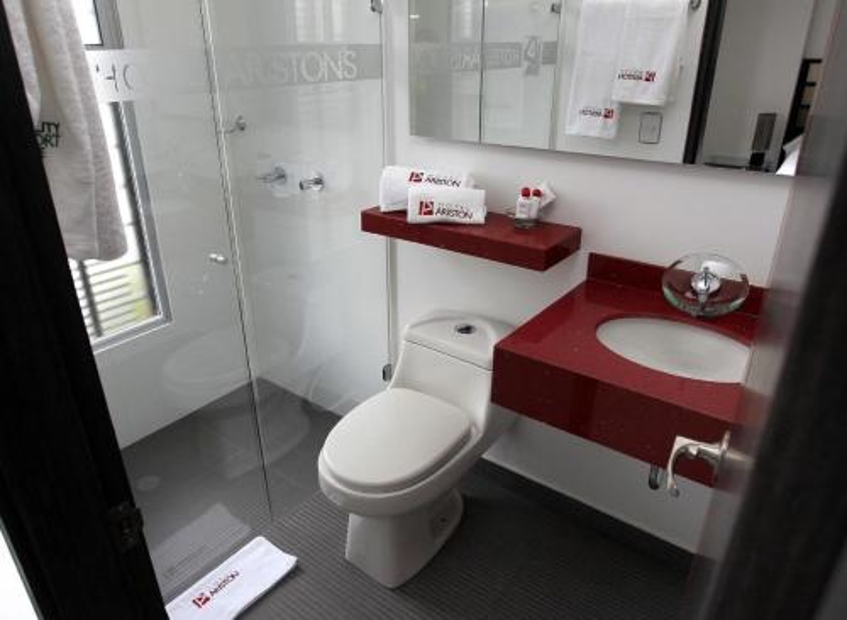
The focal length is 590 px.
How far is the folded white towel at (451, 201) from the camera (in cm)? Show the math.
Edge pixels: (407, 204), (486, 205)
Real size: about 24.3 cm
Size in the image = sqrt((486 - 407)^2 + (205 - 204)^2) = 79 px
Depth = focal length * real size / size in the image = 590 * 24.3 / 79 = 181.5 cm
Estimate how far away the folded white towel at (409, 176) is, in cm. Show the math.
Edge pixels: (378, 186), (473, 186)
Real size: about 30.7 cm
Size in the image = 473 - 378 = 95 px
Depth = focal length * real size / size in the image = 590 * 30.7 / 95 = 190.7 cm
